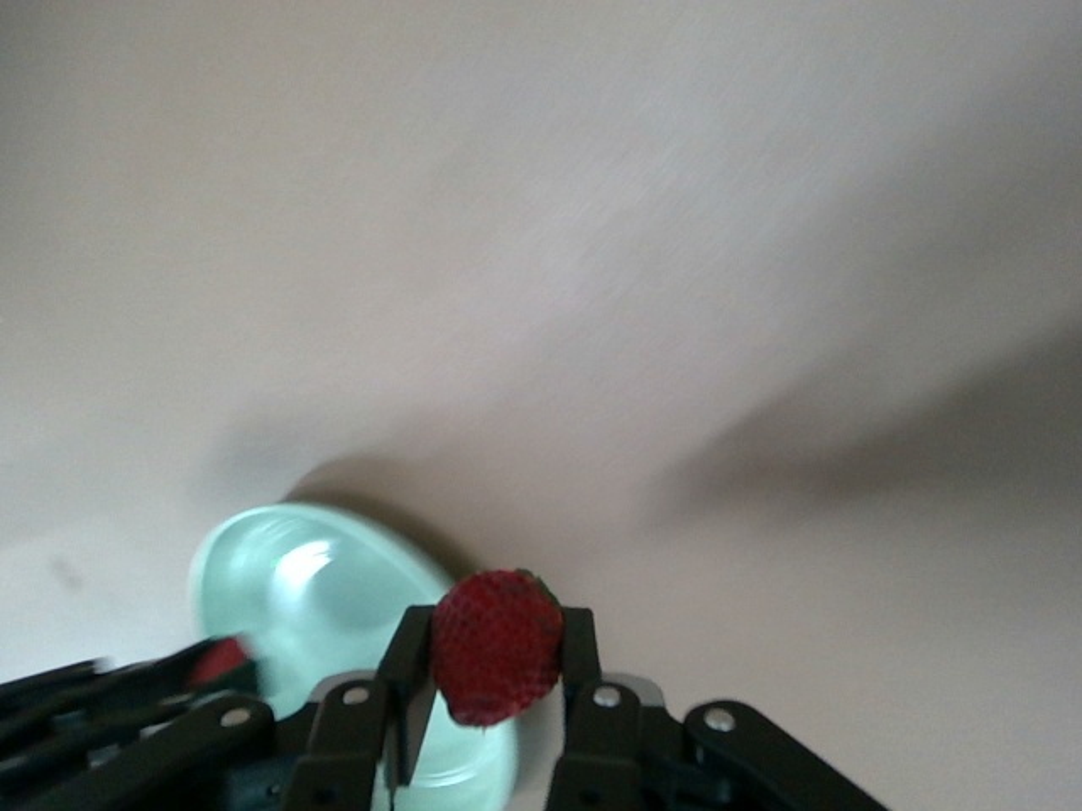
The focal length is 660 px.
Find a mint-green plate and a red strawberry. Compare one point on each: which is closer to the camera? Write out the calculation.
Mint-green plate: pixel (316, 583), depth ≈ 33.6 cm
Red strawberry: pixel (497, 624), depth ≈ 14.0 cm
Compare the depths: 14.0 < 33.6
Answer: red strawberry
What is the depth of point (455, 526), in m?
0.30
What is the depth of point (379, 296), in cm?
27.9
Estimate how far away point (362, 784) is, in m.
0.09
